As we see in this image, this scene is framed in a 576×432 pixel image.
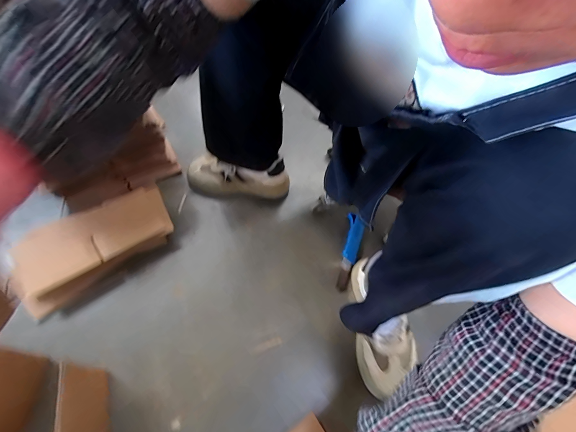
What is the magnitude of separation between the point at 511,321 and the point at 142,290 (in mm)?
566

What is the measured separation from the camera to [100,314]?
0.525 meters

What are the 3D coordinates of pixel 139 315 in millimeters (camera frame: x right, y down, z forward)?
(-268, 179, 519)

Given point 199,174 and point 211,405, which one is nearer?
point 211,405

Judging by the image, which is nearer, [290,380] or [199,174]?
[290,380]

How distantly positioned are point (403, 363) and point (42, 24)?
0.597 metres

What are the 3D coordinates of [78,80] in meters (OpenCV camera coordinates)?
(-0.163, -0.105, 0.224)

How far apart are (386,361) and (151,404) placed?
384mm

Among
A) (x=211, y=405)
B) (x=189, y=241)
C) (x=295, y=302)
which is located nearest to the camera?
(x=211, y=405)

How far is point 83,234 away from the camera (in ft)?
1.808

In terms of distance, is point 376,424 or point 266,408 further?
point 266,408

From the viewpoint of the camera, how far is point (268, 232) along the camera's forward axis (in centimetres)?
64.9

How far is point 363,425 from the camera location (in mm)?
334

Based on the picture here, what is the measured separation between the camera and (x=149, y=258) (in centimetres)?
60.5

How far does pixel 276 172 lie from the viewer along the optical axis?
0.662 meters

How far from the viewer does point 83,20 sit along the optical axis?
0.227 metres

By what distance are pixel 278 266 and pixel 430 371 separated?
14.13 inches

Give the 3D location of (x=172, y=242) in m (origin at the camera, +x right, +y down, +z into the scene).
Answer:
(-0.250, 0.058, 0.625)

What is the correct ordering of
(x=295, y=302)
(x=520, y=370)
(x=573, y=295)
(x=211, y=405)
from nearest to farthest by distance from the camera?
(x=573, y=295), (x=520, y=370), (x=211, y=405), (x=295, y=302)

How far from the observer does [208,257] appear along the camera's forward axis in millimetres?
609

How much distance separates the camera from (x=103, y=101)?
0.241 meters

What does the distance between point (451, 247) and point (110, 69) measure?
317mm

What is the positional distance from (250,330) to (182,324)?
124 mm
